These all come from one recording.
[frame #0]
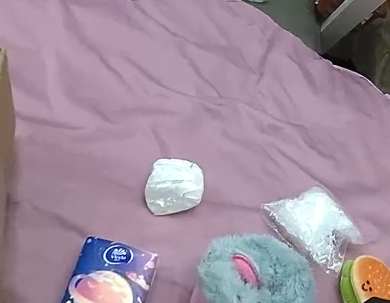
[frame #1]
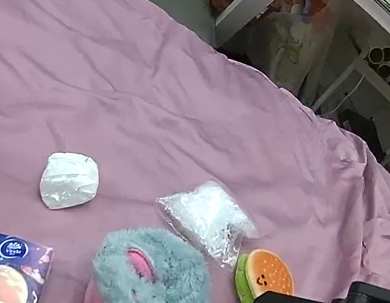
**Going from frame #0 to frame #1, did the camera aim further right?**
Yes

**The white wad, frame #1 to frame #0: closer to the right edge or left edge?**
Right edge

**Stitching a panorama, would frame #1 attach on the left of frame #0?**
No

